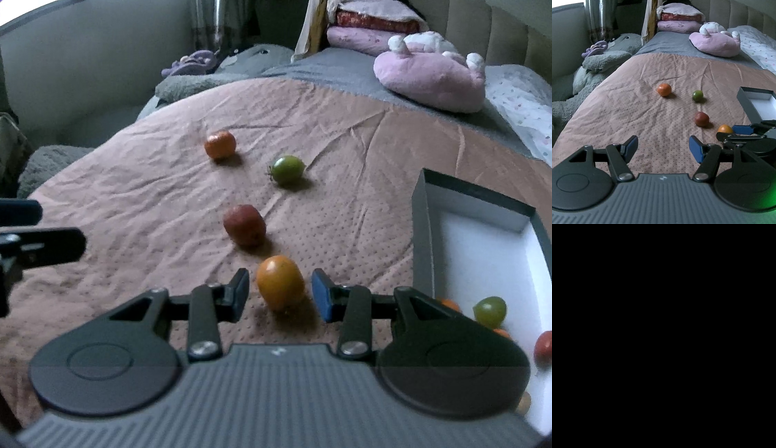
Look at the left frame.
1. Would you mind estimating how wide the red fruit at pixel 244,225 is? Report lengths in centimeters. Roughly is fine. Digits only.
3
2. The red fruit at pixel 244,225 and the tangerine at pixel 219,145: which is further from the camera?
tangerine
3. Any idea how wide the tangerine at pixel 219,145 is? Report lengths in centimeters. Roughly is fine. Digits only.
4
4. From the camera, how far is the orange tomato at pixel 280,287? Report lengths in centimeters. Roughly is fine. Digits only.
16
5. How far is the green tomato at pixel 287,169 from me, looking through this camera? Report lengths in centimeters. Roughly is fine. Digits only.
27
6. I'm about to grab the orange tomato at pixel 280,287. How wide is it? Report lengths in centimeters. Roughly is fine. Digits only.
3
